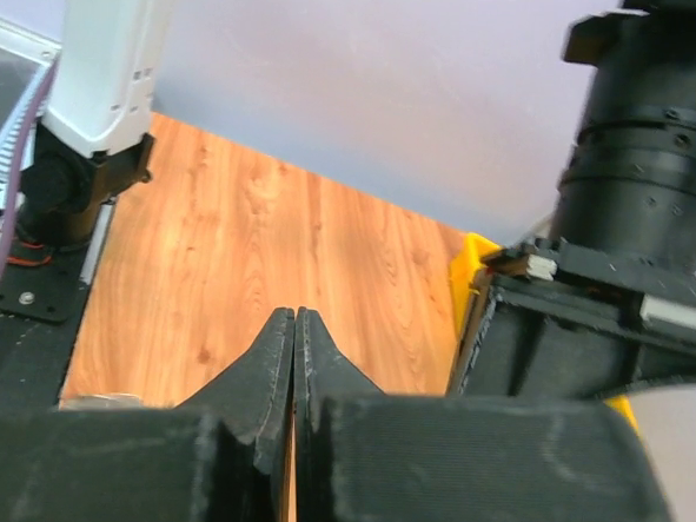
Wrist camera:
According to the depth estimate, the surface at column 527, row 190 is 90.3 cm from the camera.
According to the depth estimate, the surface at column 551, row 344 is 21.8 cm from the camera.
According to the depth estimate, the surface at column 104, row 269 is 47.0 cm from the camera.
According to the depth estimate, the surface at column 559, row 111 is 79.1 cm from the camera.
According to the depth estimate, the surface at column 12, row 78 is 54.8 cm from the camera.
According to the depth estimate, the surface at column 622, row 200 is 20.8 cm from the camera.
